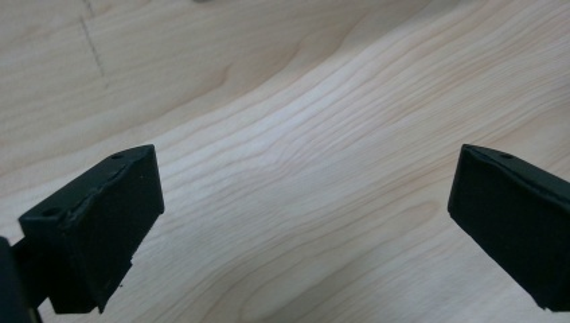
### Hey, which is nearer the camera, pixel column 547, row 32 or pixel column 250, row 127?
pixel column 250, row 127

### In three-dimensional space, how far apart are pixel column 424, row 194 and pixel column 250, row 127?
3.8 in

### Quick check: how far is pixel column 167, row 310 from pixel column 84, row 141?
3.8 in

### Checking: how far is pixel column 84, row 141 from my camera right now?
6.0 in

### Now determine: pixel column 167, row 310 or pixel column 273, row 90, which is farther from the camera?
pixel column 273, row 90

